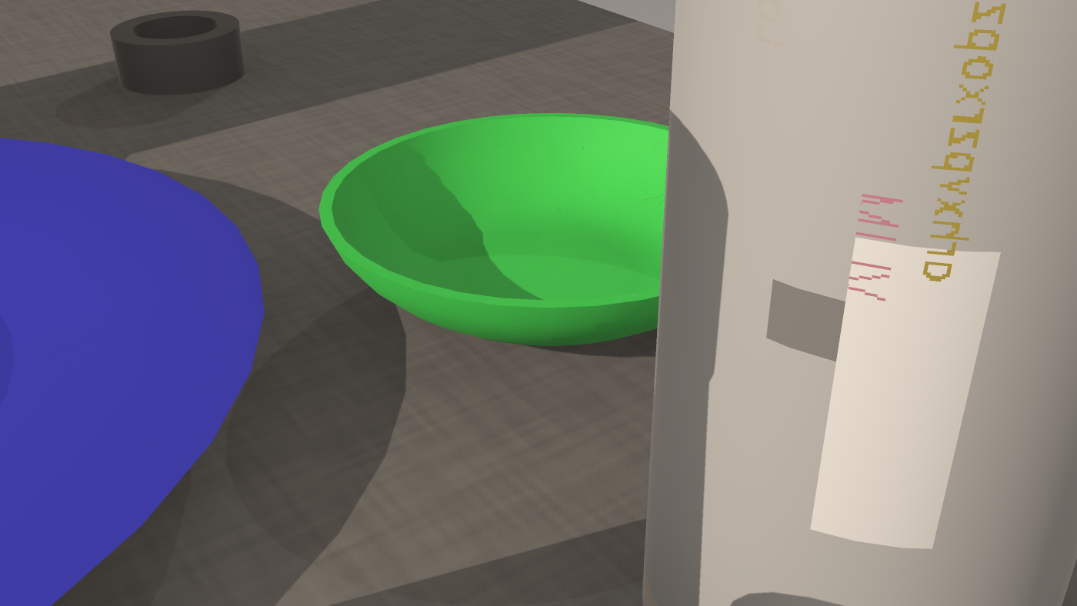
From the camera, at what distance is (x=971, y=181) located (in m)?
0.106

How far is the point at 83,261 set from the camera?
0.273 meters

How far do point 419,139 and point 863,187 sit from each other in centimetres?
20.7

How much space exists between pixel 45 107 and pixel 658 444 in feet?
1.079

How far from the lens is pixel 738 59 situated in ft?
0.374

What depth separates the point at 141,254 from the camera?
0.885 ft

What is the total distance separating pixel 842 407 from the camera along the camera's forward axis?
122 millimetres

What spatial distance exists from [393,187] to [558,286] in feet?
0.182

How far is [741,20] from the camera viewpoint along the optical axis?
4.41 inches

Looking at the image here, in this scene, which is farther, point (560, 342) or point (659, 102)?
point (659, 102)

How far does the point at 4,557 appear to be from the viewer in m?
0.176

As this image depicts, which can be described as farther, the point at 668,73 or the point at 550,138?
the point at 668,73

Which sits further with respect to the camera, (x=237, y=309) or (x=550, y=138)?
(x=550, y=138)

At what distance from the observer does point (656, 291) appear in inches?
8.88

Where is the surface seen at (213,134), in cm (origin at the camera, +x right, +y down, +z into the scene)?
(-11.2, -5.8, 37.6)

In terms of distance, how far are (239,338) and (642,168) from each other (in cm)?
13.0

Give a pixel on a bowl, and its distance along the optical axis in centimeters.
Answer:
[511,225], 30.4 centimeters

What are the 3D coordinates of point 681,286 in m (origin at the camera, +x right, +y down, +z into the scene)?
(0.018, -0.002, 0.136)
